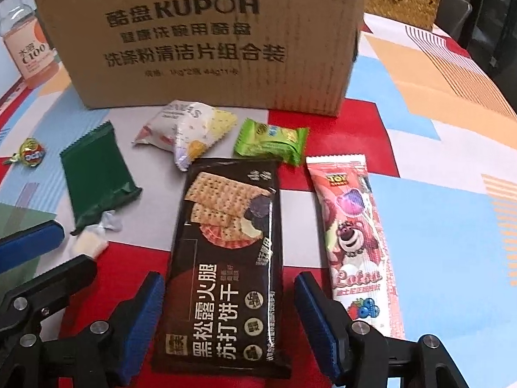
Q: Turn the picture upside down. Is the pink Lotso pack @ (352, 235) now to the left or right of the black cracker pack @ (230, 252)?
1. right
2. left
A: 2. left
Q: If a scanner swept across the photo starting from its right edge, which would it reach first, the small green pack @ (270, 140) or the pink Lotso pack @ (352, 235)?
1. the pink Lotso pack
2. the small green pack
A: 1. the pink Lotso pack
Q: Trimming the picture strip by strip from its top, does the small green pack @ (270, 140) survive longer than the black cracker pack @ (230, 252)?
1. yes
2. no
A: 2. no
